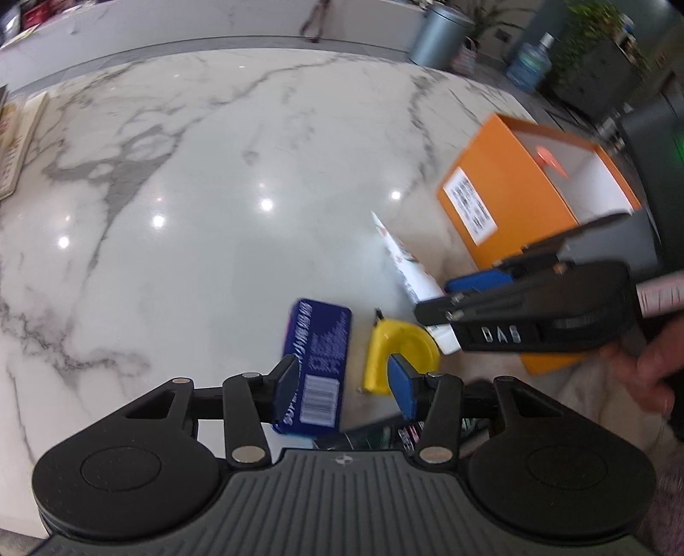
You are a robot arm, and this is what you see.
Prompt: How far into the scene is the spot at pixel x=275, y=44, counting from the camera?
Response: about 1164 mm

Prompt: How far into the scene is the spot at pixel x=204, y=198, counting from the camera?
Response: about 244 mm

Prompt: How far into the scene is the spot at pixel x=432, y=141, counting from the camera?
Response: about 370 mm

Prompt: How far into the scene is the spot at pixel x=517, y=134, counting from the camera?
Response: about 256 mm

